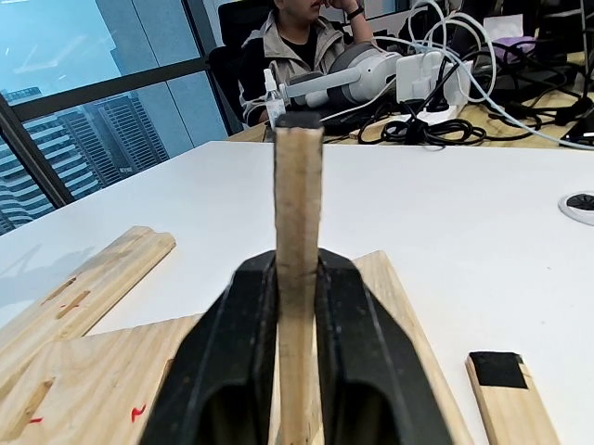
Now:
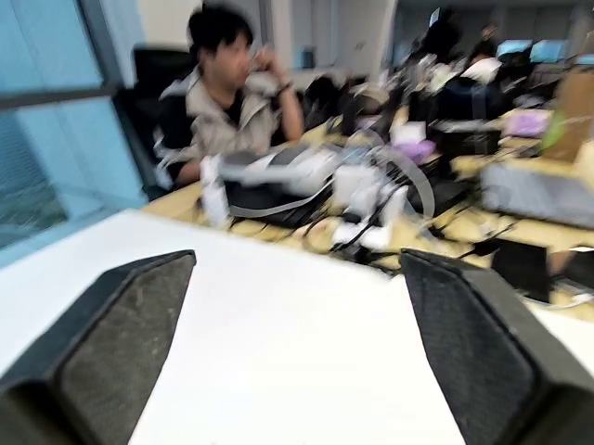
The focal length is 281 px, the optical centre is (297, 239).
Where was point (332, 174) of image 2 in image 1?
[395, 73]
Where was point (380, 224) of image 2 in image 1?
[443, 105]
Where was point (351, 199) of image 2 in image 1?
[412, 88]
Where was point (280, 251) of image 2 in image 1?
[333, 142]
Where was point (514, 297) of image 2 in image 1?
on the gripper
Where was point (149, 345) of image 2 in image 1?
on the gripper
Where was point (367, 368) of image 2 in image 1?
[395, 201]
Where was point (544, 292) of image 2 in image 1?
out of view
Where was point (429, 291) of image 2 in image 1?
on the gripper
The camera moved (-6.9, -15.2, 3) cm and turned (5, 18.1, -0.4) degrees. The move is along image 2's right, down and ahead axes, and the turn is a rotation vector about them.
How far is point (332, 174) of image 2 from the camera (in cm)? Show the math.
Same point in image 1: (395, 73)
Lens distortion: small
Corrected for the turn = (395, 73) rotated by (-5, -18.1, 0.4) degrees = (301, 113)
Shift in y = 113 - 174 = -61 px
Pixels from centre = 113 - 239 = -126 px
Depth = (focal length * move down - pixels from centre * move ahead) / shift = (281 * (-15.2) - (-126) * 3) / (-61) = (-4271.2 - (-378)) / (-61) = -3893.2 / (-61) = 63.8 cm
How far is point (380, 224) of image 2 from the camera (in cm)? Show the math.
Same point in image 1: (443, 105)
Lens distortion: small
Corrected for the turn = (443, 105) rotated by (-5, -18.1, 0.4) degrees = (341, 146)
Shift in y = 146 - 224 = -78 px
Pixels from centre = 146 - 239 = -93 px
Depth = (focal length * move down - pixels from centre * move ahead) / shift = (281 * (-15.2) - (-93) * 3) / (-78) = (-4271.2 - (-279)) / (-78) = -3992.2 / (-78) = 51.2 cm
